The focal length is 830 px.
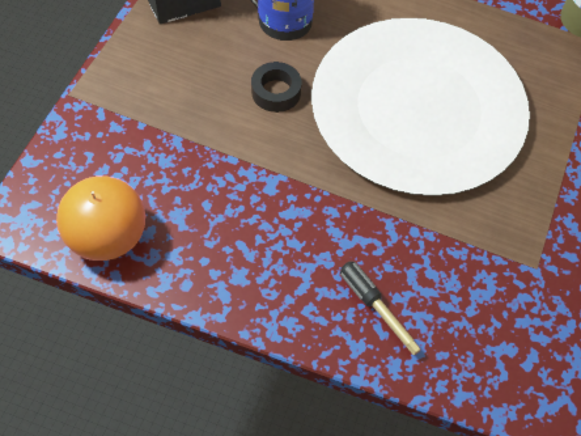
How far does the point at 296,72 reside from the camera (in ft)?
2.844

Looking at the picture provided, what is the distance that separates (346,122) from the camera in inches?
33.38

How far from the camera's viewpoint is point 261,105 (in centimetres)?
86.3

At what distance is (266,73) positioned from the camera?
0.869 meters

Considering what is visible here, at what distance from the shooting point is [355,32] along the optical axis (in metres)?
0.903

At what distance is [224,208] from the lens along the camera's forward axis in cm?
80.9
